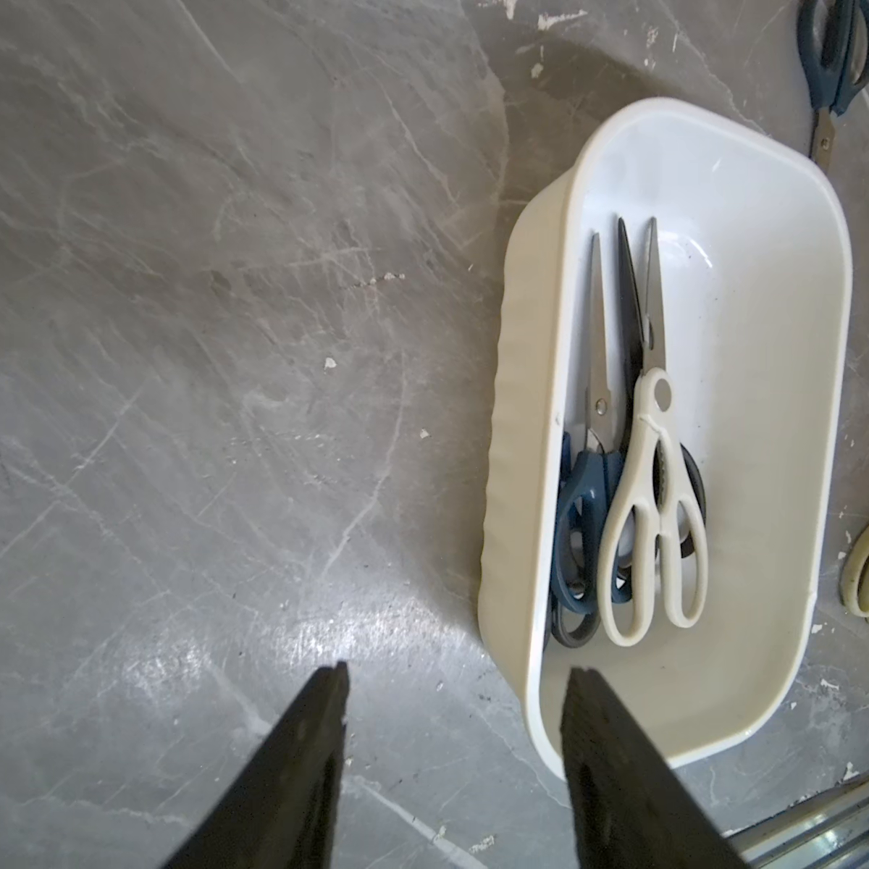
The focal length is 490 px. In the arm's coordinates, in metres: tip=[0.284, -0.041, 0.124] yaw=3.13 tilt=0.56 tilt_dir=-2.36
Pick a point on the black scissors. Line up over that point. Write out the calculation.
Black scissors: pixel (829, 61)
Where the gripper would land: (335, 528)
Offset right in the image ≈ 0.301 m
Offset up in the image ≈ 0.239 m
Image right, in the arm's axes = (cos(yaw), sin(yaw)) = (cos(3.13), sin(3.13)) = (-1.000, 0.012)
Image up, in the arm's axes = (-sin(yaw), cos(yaw)) = (-0.012, -1.000)
Move = offset right × image right + offset up × image up = 0.301 × (-1.000, 0.012) + 0.239 × (-0.012, -1.000) = (-0.304, -0.235) m
Target = tip + move = (0.284, -0.041) + (-0.304, -0.235) = (-0.020, -0.276) m
Length of the move = √((-0.304)² + (-0.235)²) = 0.384 m
Already lined up (within 0.02 m)? 0.384 ≥ 0.02, so no
